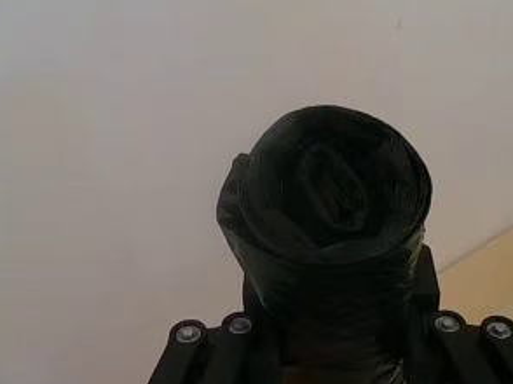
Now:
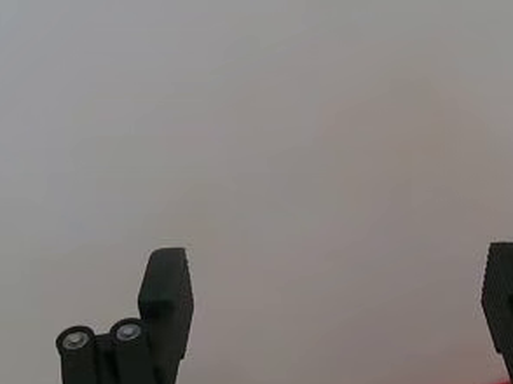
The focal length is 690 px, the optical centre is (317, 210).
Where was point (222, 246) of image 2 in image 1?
out of view
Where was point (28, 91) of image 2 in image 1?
out of view
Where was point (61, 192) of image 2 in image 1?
out of view
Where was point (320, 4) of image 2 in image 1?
out of view
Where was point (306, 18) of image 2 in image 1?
out of view
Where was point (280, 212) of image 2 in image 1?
out of view
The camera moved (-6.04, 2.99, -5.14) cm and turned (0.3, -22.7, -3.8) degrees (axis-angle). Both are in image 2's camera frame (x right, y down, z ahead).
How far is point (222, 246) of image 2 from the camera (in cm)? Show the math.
Match in image 1: out of view, so can't triangulate
Estimated depth ~ 35.4 cm
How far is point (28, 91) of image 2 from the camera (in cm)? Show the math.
Match in image 1: out of view, so can't triangulate
Estimated depth ~ 29.6 cm
